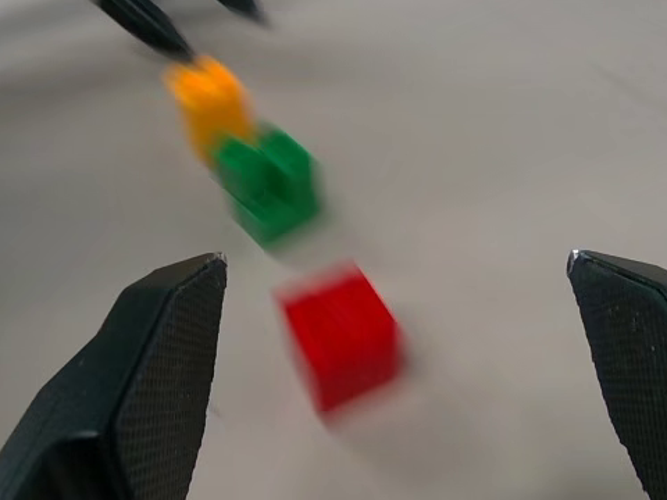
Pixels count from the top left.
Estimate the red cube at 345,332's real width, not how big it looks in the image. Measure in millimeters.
Approx. 30 millimeters
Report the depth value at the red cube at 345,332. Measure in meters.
Approx. 0.164 meters
